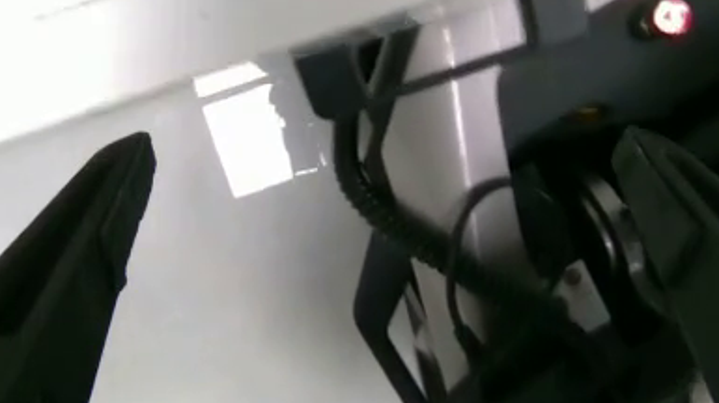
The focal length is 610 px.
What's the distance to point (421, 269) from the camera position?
485 mm.
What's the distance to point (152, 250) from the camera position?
660 mm.
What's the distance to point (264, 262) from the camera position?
699 mm.
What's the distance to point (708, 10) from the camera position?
472 mm.
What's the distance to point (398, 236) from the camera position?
467 mm.
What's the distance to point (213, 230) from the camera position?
658 mm.
